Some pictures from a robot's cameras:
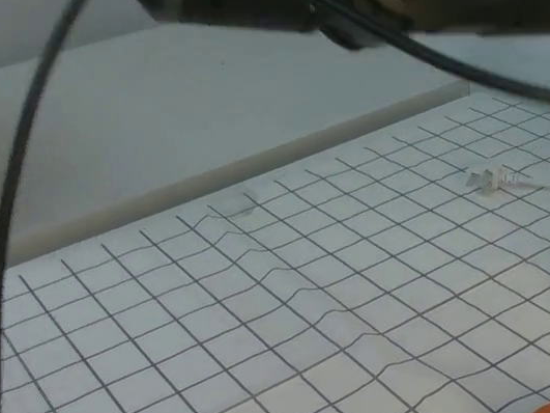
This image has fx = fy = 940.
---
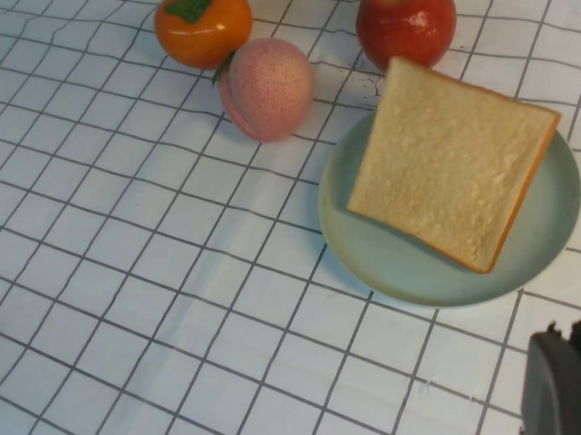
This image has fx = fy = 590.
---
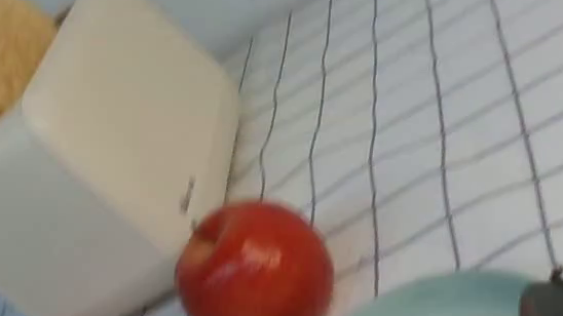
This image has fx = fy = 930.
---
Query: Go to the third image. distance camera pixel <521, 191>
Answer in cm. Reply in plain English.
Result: Close to 44.7 cm.
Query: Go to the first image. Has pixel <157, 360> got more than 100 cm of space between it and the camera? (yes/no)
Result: No.
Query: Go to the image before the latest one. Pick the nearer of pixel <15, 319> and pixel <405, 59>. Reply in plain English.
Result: Pixel <405, 59> is closer.
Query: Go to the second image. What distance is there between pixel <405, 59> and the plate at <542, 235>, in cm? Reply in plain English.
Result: That's roughly 15.9 cm.
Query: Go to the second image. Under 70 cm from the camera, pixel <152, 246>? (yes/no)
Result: Yes.
